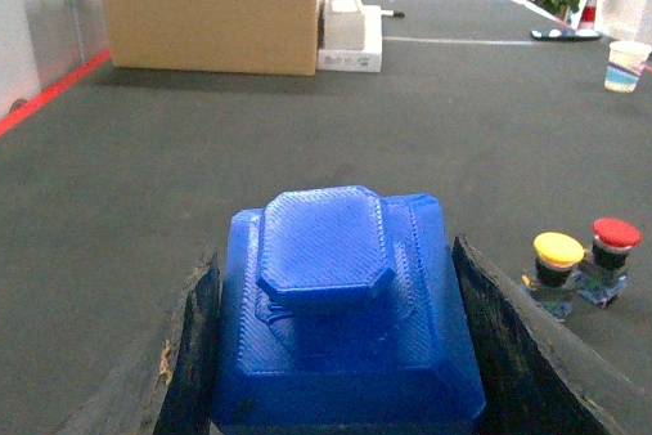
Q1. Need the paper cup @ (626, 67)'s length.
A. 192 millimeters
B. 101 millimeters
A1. B.

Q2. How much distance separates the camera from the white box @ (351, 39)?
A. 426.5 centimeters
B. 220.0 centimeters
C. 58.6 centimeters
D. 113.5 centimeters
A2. D.

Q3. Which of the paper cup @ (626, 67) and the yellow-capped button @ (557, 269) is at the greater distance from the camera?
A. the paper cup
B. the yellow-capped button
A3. A.

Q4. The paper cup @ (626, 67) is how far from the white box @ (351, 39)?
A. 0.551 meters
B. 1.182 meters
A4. A.

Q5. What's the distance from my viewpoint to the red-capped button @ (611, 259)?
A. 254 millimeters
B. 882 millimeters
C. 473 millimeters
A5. C.

